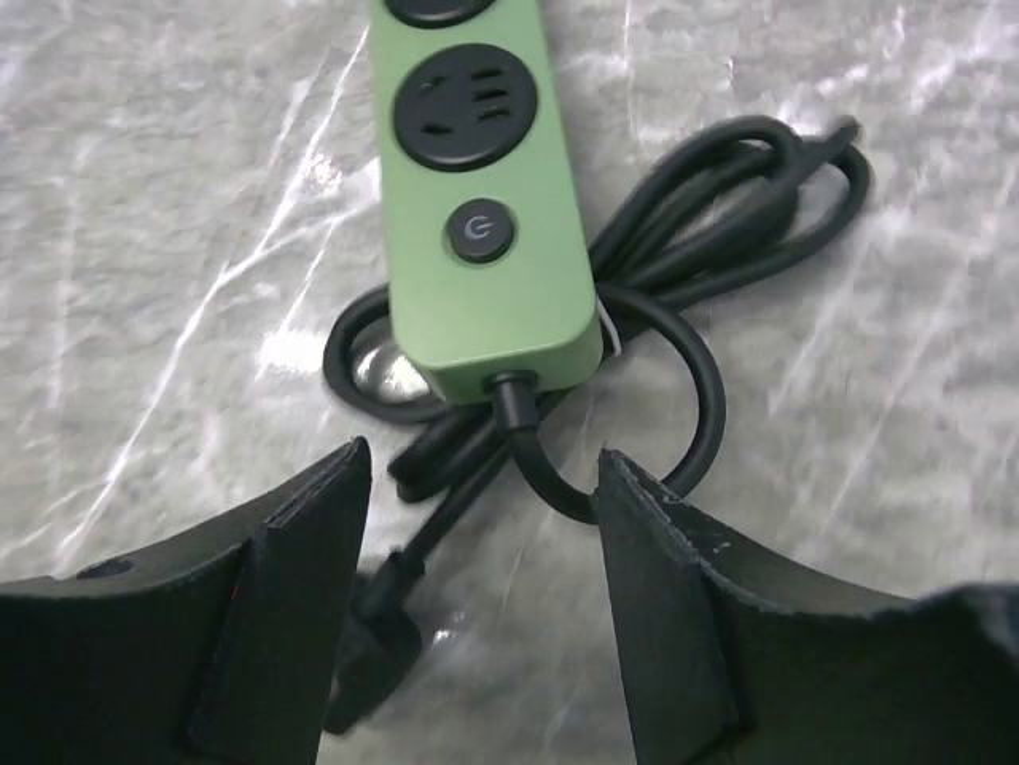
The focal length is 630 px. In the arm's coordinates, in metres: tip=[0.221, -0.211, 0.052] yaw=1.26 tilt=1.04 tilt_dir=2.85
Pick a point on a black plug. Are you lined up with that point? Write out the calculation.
Black plug: pixel (379, 644)
Spot straight below the gripper: (490, 465)
Error right in the image ≈ -0.027 m
Error up in the image ≈ -0.049 m
Image right, in the arm's axes = (cos(yaw), sin(yaw)) = (cos(1.26), sin(1.26)) = (0.306, 0.952)
Image up, in the arm's axes = (-sin(yaw), cos(yaw)) = (-0.952, 0.306)
Move = error right × image right + error up × image up = -0.027 × (0.306, 0.952) + (-0.049) × (-0.952, 0.306) = (0.038, -0.041) m
New position = tip + move = (0.221, -0.211) + (0.038, -0.041) = (0.259, -0.252) m
Length of the move = √(0.038² + (-0.041)²) = 0.056 m
Lined up (within 0.02 m)? 0.056 ≥ 0.02, so no
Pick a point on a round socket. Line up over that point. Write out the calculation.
Round socket: pixel (465, 110)
Spot straight below the gripper: (490, 465)
Error right in the image ≈ -0.004 m
Error up in the image ≈ 0.086 m
Image right, in the arm's axes = (cos(yaw), sin(yaw)) = (cos(1.26), sin(1.26)) = (0.306, 0.952)
Image up, in the arm's axes = (-sin(yaw), cos(yaw)) = (-0.952, 0.306)
Move = error right × image right + error up × image up = -0.004 × (0.306, 0.952) + 0.086 × (-0.952, 0.306) = (-0.083, 0.023) m
New position = tip + move = (0.221, -0.211) + (-0.083, 0.023) = (0.138, -0.188) m
Length of the move = √((-0.083)² + 0.023²) = 0.086 m
Lined up before the move (within 0.02 m)? 0.086 ≥ 0.02, so no
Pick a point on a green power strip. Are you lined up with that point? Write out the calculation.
Green power strip: pixel (486, 251)
Spot straight below the gripper: (490, 465)
Error right in the image ≈ 0.002 m
Error up in the image ≈ 0.047 m
Image right, in the arm's axes = (cos(yaw), sin(yaw)) = (cos(1.26), sin(1.26)) = (0.306, 0.952)
Image up, in the arm's axes = (-sin(yaw), cos(yaw)) = (-0.952, 0.306)
Move = error right × image right + error up × image up = 0.002 × (0.306, 0.952) + 0.047 × (-0.952, 0.306) = (-0.044, 0.016) m
New position = tip + move = (0.221, -0.211) + (-0.044, 0.016) = (0.177, -0.195) m
Length of the move = √((-0.044)² + 0.016²) = 0.047 m
Lined up (within 0.02 m)? 0.047 ≥ 0.02, so no
